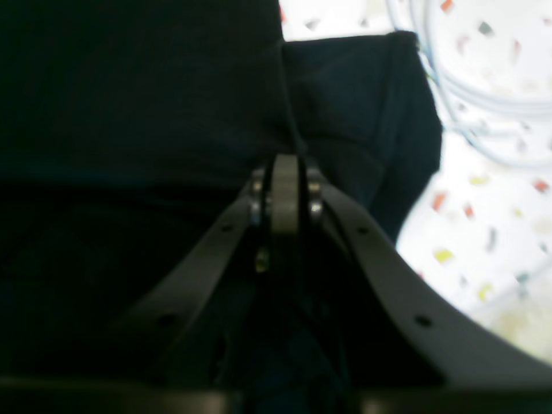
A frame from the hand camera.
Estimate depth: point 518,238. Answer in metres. Roughly 0.179m.
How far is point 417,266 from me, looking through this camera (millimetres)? Depth: 179mm.
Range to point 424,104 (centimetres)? I'd say 16.2cm.
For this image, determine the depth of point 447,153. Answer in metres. 0.176m, roughly.
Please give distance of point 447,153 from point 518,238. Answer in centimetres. Roughly 6.8cm in a straight line.
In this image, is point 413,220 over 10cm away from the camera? Yes
